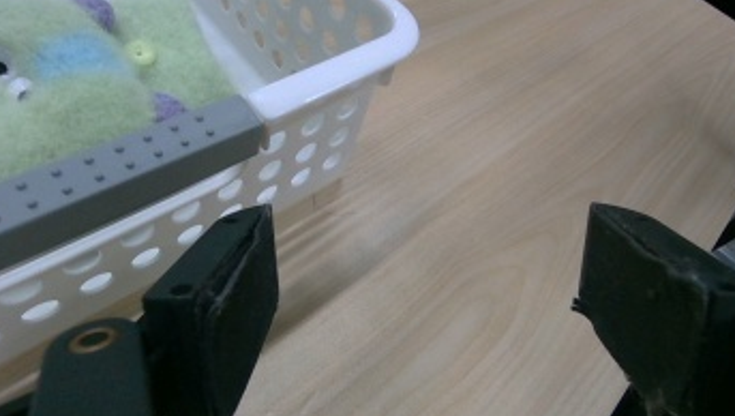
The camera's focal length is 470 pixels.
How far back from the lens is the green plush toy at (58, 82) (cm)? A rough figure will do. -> Roughly 15 centimetres
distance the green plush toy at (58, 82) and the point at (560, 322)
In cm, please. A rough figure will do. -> Roughly 20 centimetres
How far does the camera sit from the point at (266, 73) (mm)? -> Roughly 227 millimetres
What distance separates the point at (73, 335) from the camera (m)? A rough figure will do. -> Roughly 0.07 metres
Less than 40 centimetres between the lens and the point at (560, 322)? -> Yep
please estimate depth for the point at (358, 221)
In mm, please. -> Roughly 201 millimetres
